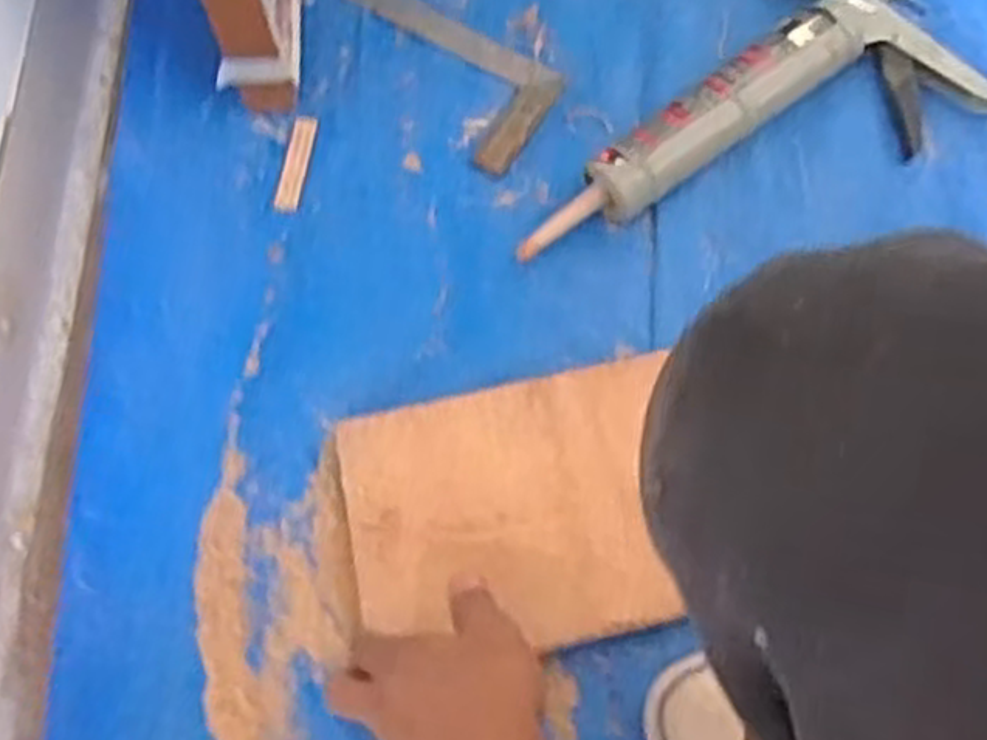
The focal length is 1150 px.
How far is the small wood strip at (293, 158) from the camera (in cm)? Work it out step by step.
Edges: (308, 116), (284, 213)
Actual span ≈ 7.4 cm
Span in the image = √((308 - 284)² + (213 - 116)²) = 100 px
Depth = focal length × actual span / span in the image = 1150 × 7.4 / 100 = 85.1 cm
